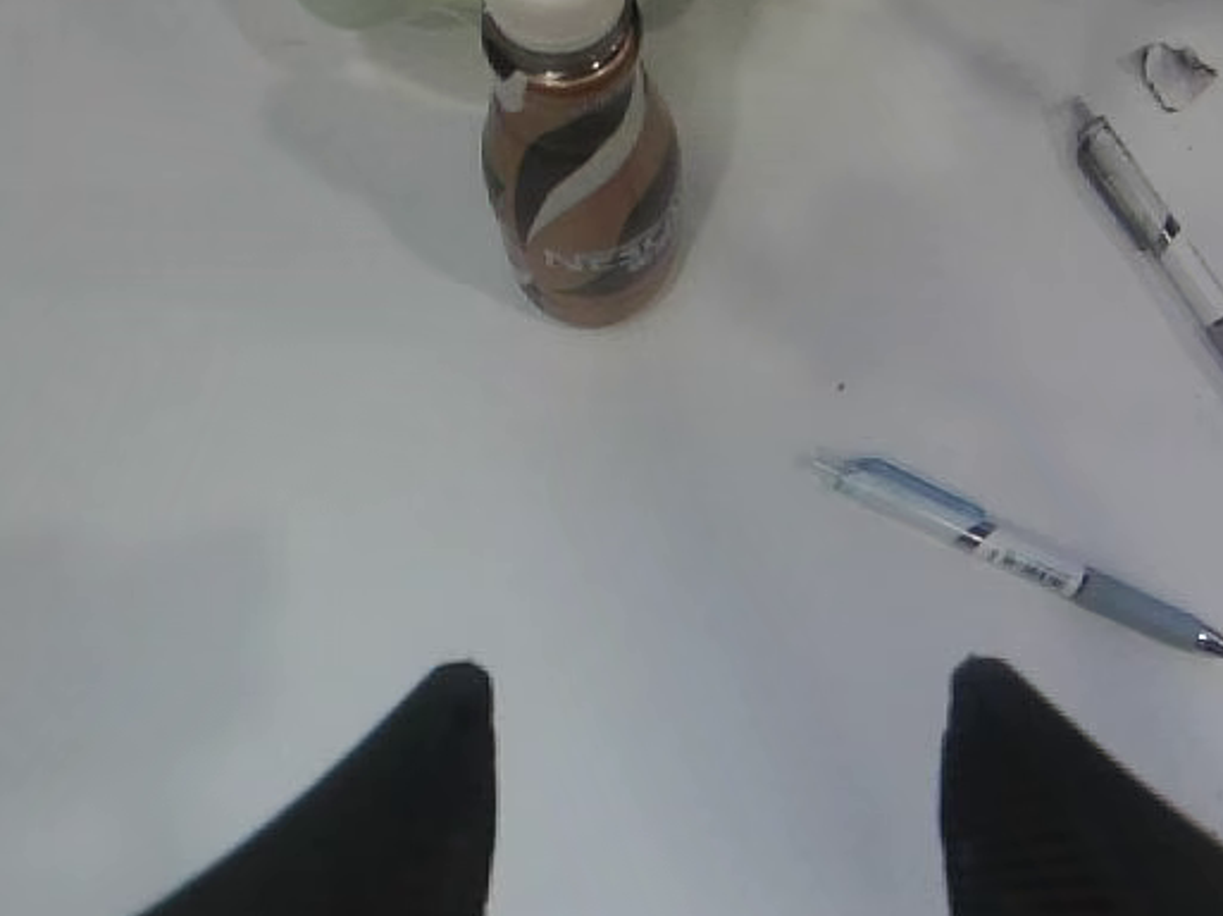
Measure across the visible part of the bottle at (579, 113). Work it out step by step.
True size ≈ 4.8 cm
Edges: (491, 116), (667, 111)
Size in the image = √((667 − 491)² + (116 − 111)²) = 176 px
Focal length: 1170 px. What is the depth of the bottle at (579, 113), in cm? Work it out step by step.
Depth = focal length × true size ÷ size in the image = 1170 × 4.8 ÷ 176 = 31.9 cm
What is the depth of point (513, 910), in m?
0.355
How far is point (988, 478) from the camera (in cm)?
39.1
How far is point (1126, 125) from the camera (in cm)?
42.5
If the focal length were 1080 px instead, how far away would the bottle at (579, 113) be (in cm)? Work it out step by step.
Depth = focal length × true size ÷ size in the image = 1080 × 4.8 ÷ 176 = 29.5 cm
